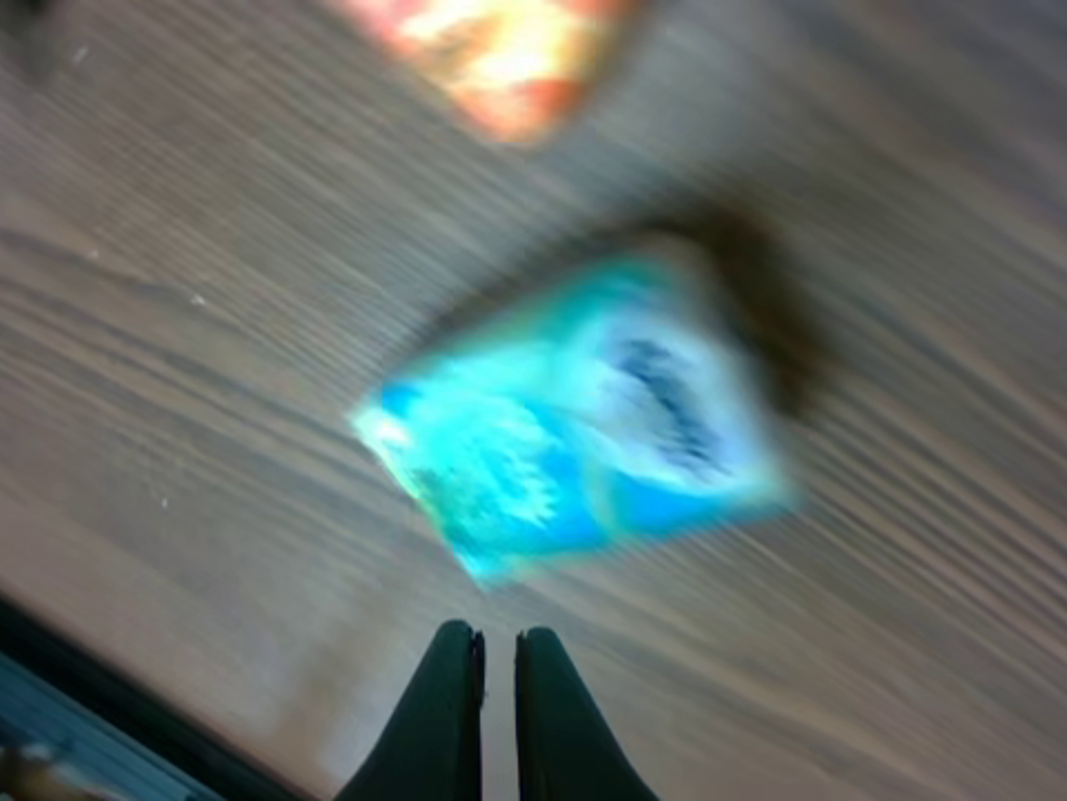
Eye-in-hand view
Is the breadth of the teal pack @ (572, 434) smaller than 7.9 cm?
Yes.
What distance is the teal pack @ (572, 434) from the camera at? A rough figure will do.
13 cm.
